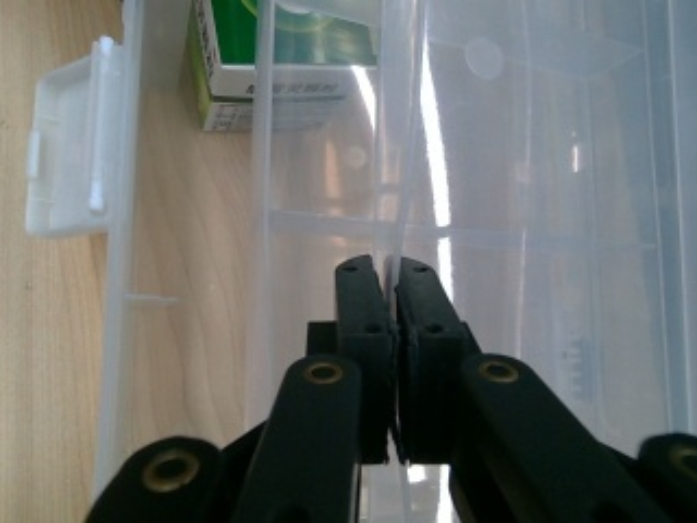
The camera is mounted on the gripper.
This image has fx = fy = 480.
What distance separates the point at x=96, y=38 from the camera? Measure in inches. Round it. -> Its depth is about 10 inches.
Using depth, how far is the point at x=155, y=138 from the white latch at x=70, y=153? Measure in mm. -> It's about 75 millimeters.
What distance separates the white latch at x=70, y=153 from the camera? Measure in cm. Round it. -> 19 centimeters, roughly.
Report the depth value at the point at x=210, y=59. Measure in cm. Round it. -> I'd estimate 22 centimeters.
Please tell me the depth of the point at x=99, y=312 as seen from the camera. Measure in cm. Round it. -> Roughly 24 centimeters.
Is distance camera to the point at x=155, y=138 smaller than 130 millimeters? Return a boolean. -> false
